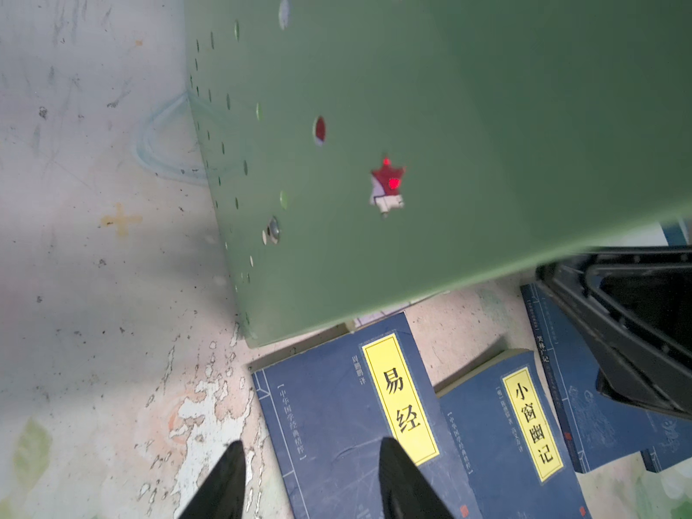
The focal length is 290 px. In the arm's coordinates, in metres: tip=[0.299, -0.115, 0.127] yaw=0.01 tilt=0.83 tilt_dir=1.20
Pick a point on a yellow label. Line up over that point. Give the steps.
Yellow label: at (384, 357)
Spot straight below the gripper: (243, 412)
Gap right in the picture ≈ 0.104 m
Gap up in the picture ≈ 0.034 m
Picture right, in the arm's axes = (cos(yaw), sin(yaw)) = (cos(0.01), sin(0.01)) = (1.000, 0.010)
Picture up, in the arm's axes = (-sin(yaw), cos(yaw)) = (-0.010, 1.000)
Move = gap right × picture right + gap up × picture up = 0.104 × (1.000, 0.010) + 0.034 × (-0.010, 1.000) = (0.104, 0.035) m
Target = tip + move = (0.299, -0.115) + (0.104, 0.035) = (0.403, -0.080) m
Distance to move = √(0.104² + 0.035²) = 0.110 m
Lined up already (within 0.02 m)? 0.110 ≥ 0.02, so no
